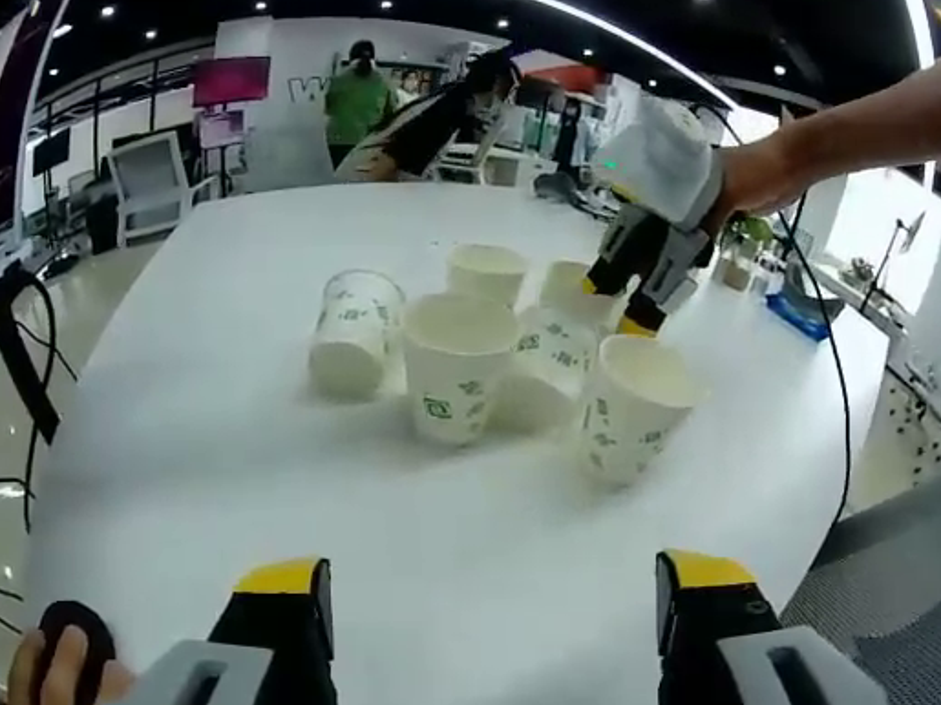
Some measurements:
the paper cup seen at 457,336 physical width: 0.057 m
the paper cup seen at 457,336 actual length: 0.098 m
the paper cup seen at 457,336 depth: 0.245 m
